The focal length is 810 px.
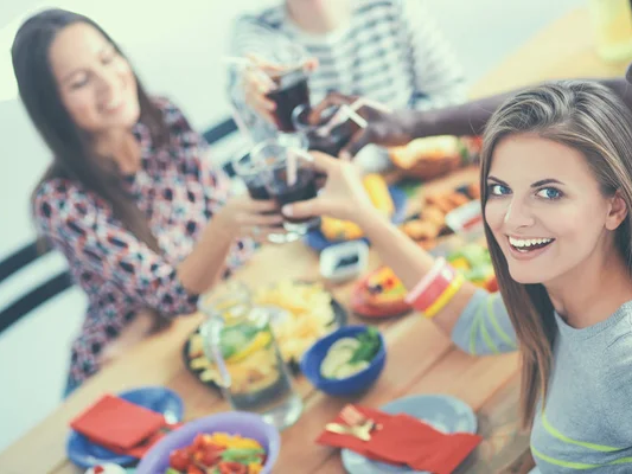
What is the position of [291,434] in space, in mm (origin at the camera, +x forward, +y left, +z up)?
(1510, 46, -368)

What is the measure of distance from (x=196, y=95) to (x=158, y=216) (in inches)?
102

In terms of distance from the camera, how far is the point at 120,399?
1.70 meters

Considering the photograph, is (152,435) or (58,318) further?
(58,318)

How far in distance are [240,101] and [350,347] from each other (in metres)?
1.19

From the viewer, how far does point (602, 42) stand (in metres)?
2.59

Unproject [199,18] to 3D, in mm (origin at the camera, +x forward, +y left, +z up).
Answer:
(5192, 745, 1402)

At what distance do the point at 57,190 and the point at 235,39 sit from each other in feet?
3.08

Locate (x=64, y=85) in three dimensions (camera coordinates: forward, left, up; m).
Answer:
(2.14, 0.66, 0.40)

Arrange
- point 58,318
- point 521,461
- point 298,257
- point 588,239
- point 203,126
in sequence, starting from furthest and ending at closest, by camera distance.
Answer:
point 203,126
point 58,318
point 298,257
point 521,461
point 588,239

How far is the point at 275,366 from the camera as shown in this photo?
60.7 inches

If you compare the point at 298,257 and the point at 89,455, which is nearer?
the point at 89,455

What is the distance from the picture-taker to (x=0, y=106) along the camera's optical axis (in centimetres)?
442

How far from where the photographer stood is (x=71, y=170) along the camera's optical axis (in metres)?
2.22

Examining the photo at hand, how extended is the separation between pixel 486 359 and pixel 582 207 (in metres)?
0.58

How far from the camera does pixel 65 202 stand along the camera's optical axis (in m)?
2.16

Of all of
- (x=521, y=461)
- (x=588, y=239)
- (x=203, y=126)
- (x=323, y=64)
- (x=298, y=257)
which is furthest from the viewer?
(x=203, y=126)

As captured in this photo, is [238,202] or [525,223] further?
[238,202]

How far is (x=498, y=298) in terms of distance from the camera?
145 centimetres

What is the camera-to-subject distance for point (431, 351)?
1.63 meters

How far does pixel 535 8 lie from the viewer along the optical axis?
5.23 m

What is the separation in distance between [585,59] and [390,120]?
1.14 m

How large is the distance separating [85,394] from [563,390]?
111 centimetres
